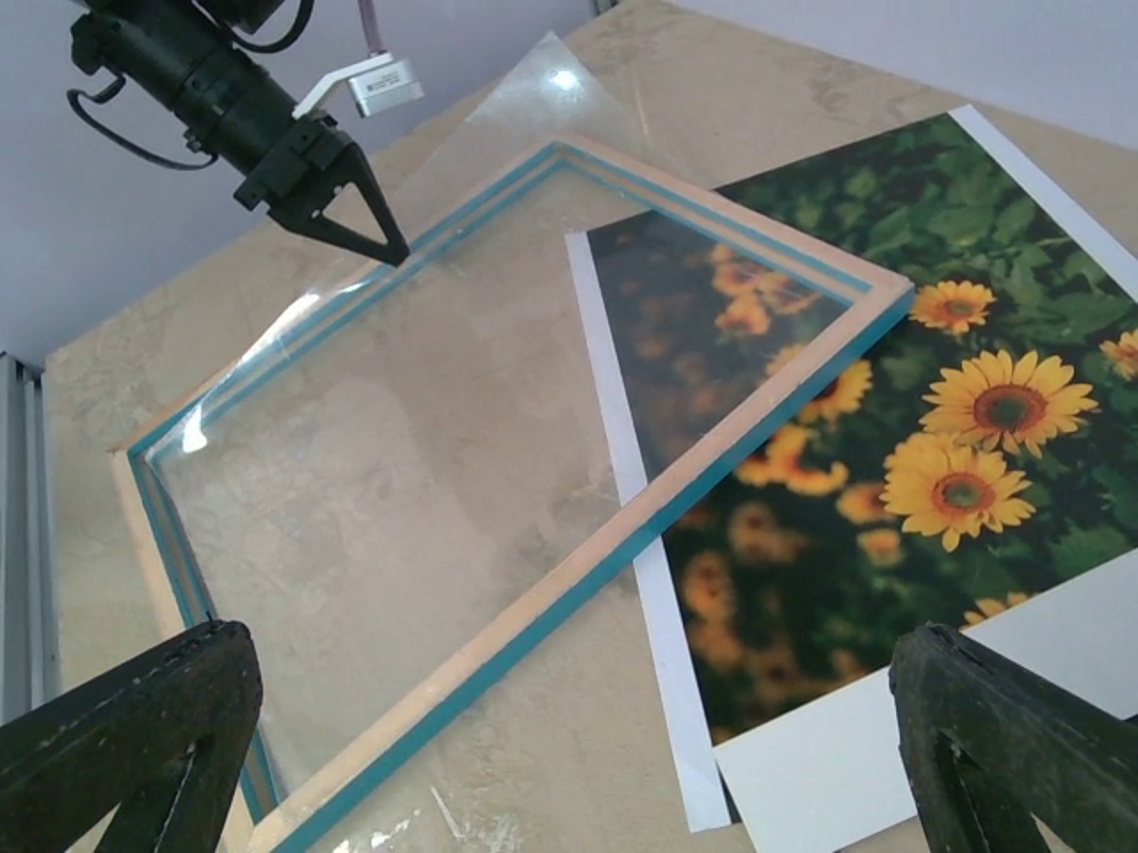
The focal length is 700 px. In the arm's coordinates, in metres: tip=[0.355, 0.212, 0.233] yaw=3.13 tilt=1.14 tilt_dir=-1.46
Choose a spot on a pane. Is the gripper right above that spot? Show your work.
Pane: at (381, 493)
Where the gripper would land: below the image
Offset right in the image ~ -0.182 m
Offset up in the image ~ 0.196 m
Image right, in the arm's axes = (cos(yaw), sin(yaw)) = (cos(3.13), sin(3.13)) = (-1.000, 0.012)
Image up, in the arm's axes = (-sin(yaw), cos(yaw)) = (-0.012, -1.000)
Move = offset right * image right + offset up * image up = -0.182 * (-1.000, 0.012) + 0.196 * (-0.012, -1.000) = (0.180, -0.198) m
New position = tip + move = (0.355, 0.212) + (0.180, -0.198) = (0.535, 0.014) m
Distance to move = sqrt(0.180**2 + (-0.198)**2) = 0.268 m
Lined up (within 0.02 m)? 0.268 >= 0.02, so no
